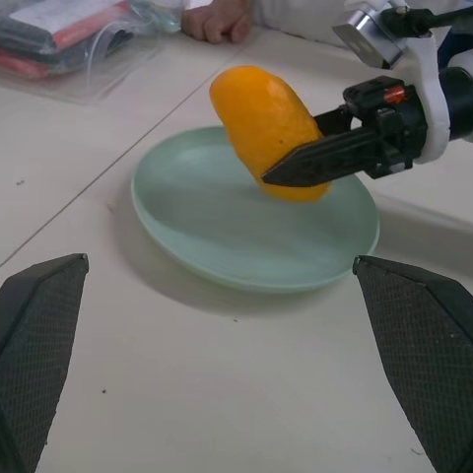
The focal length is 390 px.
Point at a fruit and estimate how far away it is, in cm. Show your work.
Location: (268, 122)
Edge pixels: (236, 153), (310, 116)
Size in pixels = √((310 − 236)² + (153 − 116)²) = 83 px
Physical size ≈ 5.1 cm
Distance = focal length × physical size ÷ size in pixels = 390 × 5.1 ÷ 83 = 24.0 cm
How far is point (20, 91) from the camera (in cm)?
41.4
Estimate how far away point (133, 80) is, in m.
0.455
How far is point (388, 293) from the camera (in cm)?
8.7
